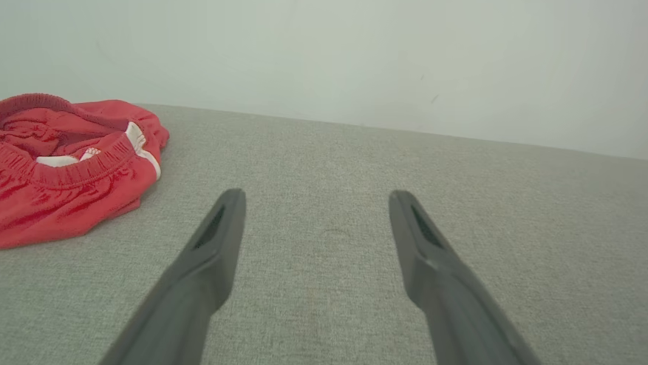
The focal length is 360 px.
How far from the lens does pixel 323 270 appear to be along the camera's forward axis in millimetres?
240

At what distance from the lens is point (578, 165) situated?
0.449m

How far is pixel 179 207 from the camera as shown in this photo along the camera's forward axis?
0.275 metres

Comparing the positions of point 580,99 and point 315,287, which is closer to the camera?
point 315,287

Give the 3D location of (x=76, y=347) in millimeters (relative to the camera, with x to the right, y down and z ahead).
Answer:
(-133, 89, 180)

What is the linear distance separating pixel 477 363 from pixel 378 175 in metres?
0.290

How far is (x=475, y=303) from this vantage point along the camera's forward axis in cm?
7.1

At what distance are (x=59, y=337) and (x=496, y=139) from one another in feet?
2.355

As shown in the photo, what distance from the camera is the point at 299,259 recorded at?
24.5 cm

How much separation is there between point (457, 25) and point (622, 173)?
320 mm

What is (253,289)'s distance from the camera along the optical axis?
221mm

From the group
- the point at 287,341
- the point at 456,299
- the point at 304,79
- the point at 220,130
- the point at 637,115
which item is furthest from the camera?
the point at 637,115

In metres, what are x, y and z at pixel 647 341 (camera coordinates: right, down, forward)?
(0.211, 0.104, 0.230)

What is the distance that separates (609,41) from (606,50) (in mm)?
16

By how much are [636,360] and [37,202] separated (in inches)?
16.02

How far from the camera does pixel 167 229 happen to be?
0.253m

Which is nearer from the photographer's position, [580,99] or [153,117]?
[153,117]

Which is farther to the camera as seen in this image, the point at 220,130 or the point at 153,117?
the point at 220,130

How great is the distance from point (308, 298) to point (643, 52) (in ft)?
2.471

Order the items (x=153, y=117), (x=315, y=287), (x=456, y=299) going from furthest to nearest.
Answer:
(x=153, y=117) > (x=315, y=287) > (x=456, y=299)

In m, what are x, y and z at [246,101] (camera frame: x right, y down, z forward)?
(-0.137, -0.145, 0.633)

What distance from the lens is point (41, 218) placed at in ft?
0.767

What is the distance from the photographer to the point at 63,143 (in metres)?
0.325
